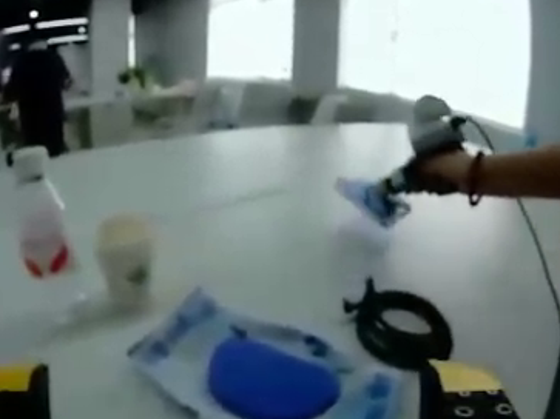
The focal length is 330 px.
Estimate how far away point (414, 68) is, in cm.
207.5
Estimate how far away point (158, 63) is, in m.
5.365
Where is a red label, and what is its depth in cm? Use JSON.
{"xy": [40, 231], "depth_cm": 24.9}
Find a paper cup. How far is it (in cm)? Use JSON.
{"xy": [127, 262], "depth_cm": 29.8}
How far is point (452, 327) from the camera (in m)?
0.294
